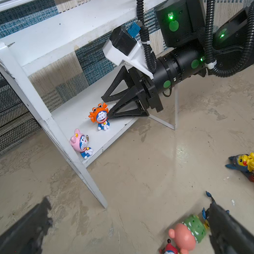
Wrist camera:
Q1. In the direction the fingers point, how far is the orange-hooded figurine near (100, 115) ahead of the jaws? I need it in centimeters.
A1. 21.8 centimeters

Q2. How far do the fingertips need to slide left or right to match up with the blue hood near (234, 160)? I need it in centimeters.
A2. right 25.3 centimeters

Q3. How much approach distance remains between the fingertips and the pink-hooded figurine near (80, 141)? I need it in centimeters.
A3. 16.6 centimeters

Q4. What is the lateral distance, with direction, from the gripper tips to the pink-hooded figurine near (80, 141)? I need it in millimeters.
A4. left 76 millimeters

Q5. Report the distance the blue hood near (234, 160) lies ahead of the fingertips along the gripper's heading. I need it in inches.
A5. 9.5 inches

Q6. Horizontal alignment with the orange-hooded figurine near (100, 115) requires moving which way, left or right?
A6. left

